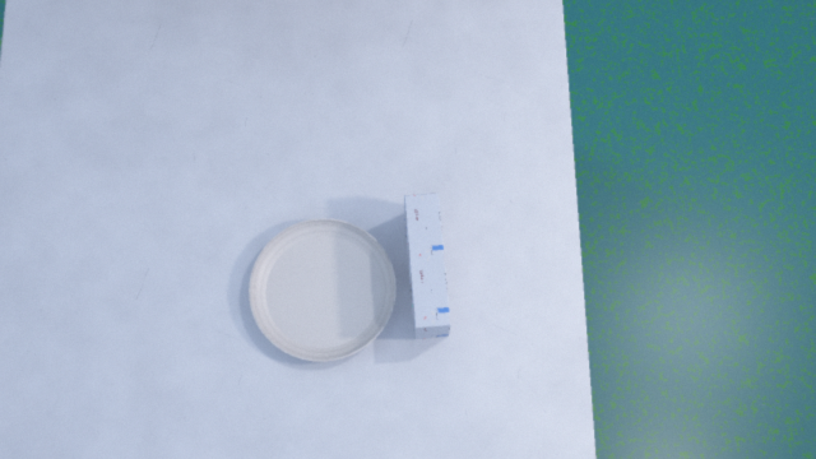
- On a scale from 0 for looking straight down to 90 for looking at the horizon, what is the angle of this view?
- 17°
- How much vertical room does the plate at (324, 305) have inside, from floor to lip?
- 0.013 m
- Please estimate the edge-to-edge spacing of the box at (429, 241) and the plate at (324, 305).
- 0.016 m
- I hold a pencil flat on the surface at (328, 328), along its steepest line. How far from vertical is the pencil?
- 90°
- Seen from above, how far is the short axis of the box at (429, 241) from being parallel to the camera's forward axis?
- 85°
